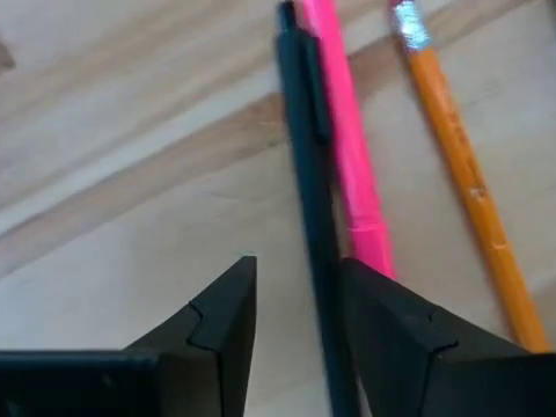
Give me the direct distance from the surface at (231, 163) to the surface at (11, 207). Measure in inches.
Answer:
2.8 inches
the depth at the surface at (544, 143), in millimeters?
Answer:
117 millimeters
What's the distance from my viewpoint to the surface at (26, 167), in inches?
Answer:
4.5 inches
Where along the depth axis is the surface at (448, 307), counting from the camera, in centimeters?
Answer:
12.0 centimeters
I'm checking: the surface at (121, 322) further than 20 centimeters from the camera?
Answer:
No
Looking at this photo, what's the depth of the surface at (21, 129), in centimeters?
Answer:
11.5 centimeters
